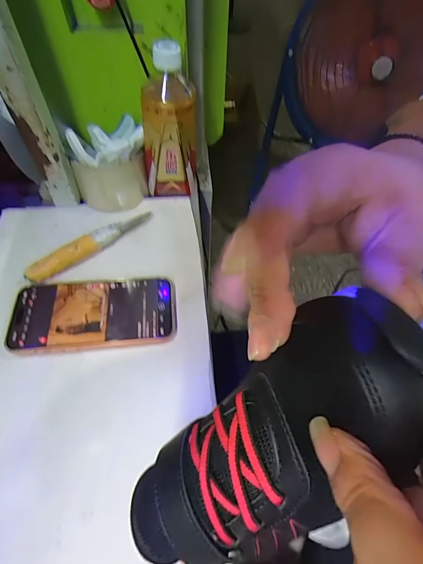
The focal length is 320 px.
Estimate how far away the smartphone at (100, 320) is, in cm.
34.1
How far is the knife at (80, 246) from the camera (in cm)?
39.2
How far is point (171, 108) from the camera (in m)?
0.38
